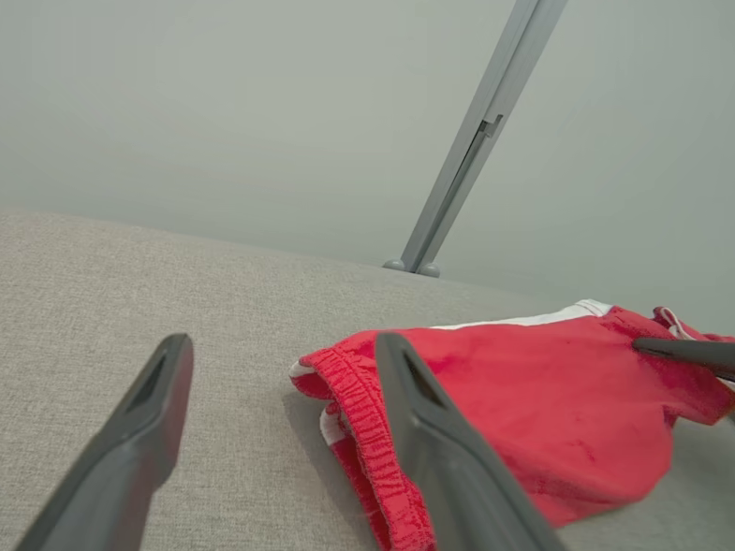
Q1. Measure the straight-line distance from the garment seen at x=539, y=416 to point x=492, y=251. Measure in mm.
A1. Best guess: 614 millimeters.

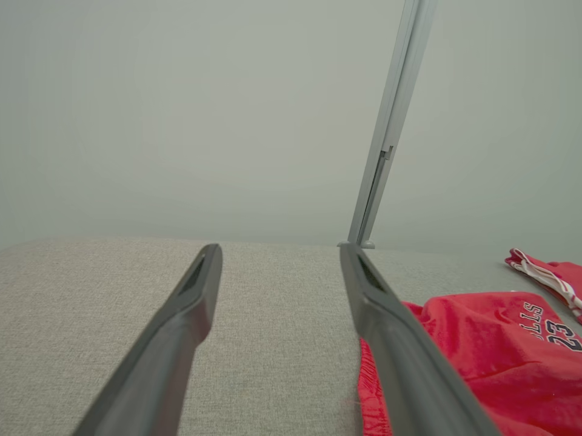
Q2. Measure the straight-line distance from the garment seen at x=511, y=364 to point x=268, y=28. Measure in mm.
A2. Best guess: 662 millimeters.

